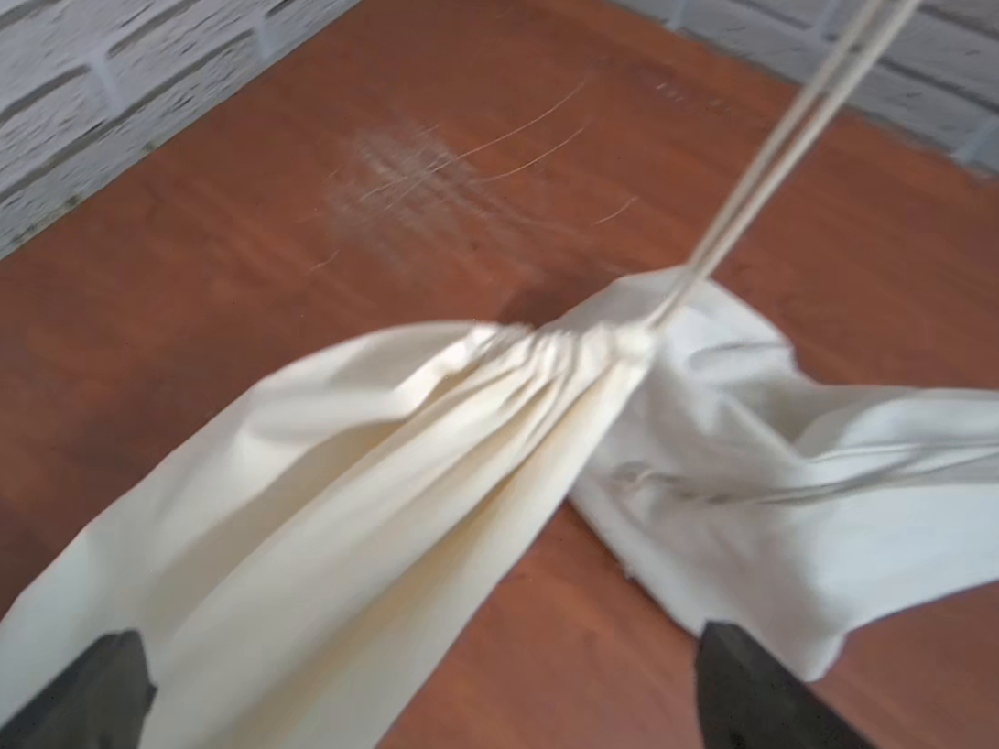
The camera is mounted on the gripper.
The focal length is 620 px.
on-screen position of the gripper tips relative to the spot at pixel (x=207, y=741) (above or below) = above
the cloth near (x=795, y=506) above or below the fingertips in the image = above
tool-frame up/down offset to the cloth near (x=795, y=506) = 7 centimetres down
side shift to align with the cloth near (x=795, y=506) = 13 centimetres right
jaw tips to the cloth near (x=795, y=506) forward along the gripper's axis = 10 centimetres
